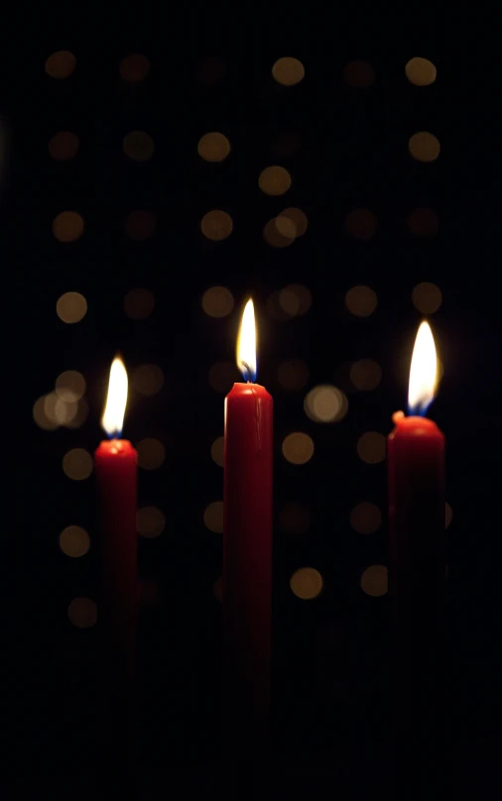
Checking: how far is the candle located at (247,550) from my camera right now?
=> The camera is 48.3 cm from the candle located at (247,550).
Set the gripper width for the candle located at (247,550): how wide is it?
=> Something like 2.2 cm.
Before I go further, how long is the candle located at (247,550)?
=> About 20.5 cm, I think.
